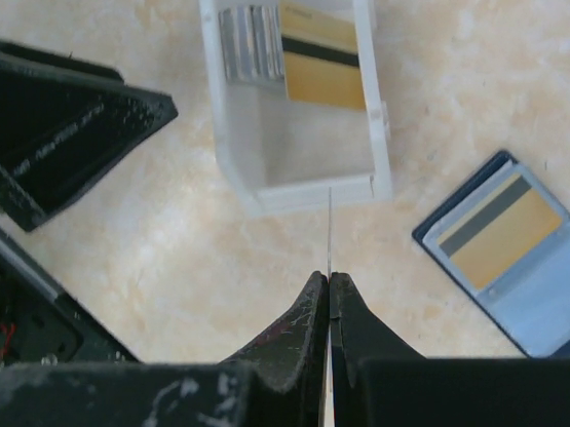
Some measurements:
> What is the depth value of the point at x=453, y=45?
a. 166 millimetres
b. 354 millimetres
b. 354 millimetres
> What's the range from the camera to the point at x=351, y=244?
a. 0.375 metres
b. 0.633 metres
a. 0.375 metres
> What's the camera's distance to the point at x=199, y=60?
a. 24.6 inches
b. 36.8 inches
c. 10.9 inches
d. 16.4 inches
d. 16.4 inches
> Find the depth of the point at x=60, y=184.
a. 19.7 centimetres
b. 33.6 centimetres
a. 19.7 centimetres
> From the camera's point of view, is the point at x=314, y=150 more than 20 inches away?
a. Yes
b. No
b. No
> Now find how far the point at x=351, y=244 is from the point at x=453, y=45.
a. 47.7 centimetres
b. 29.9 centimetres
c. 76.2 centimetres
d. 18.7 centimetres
d. 18.7 centimetres
